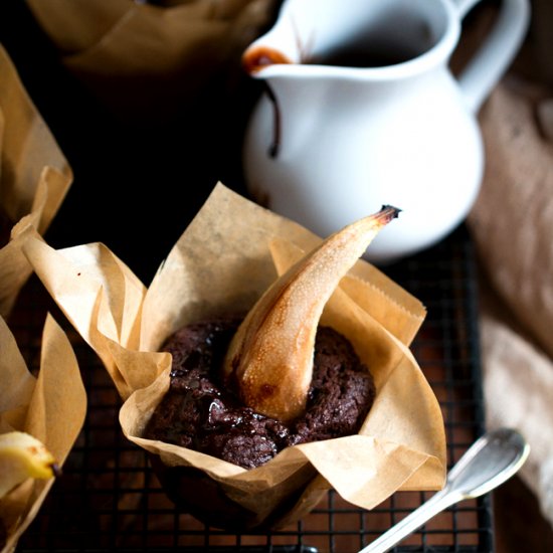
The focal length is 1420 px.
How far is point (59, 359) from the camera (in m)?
0.46
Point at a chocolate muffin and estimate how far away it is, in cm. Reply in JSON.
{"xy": [238, 423], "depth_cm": 45.6}
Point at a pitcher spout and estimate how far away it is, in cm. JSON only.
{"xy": [262, 58], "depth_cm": 49.8}
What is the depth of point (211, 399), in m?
0.46
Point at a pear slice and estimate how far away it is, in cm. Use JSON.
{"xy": [294, 322], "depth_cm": 45.3}
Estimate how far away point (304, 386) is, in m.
0.47
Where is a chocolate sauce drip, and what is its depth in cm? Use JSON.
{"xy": [275, 123], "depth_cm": 53.4}
